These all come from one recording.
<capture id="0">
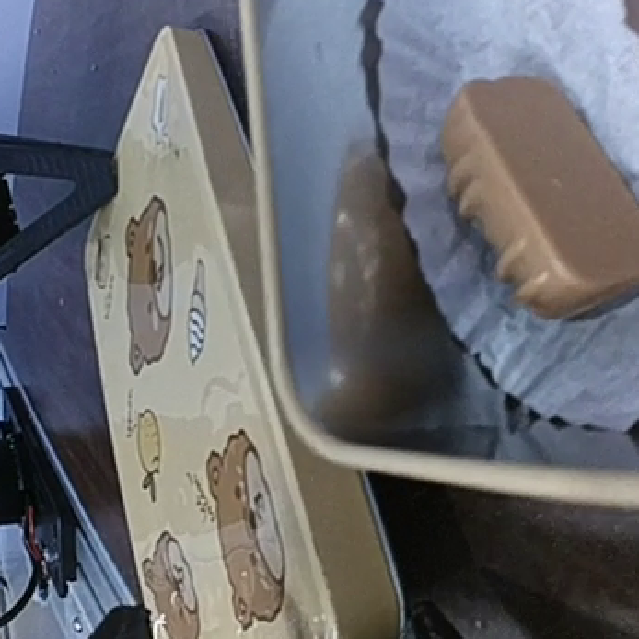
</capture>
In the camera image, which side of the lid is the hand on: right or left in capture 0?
Right.
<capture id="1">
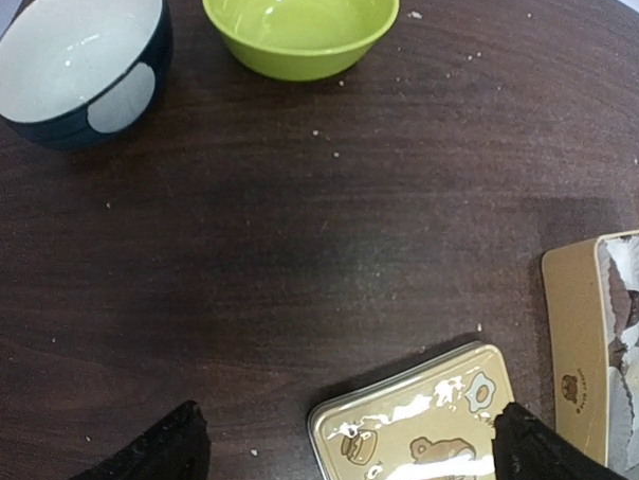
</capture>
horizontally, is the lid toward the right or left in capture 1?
Right.
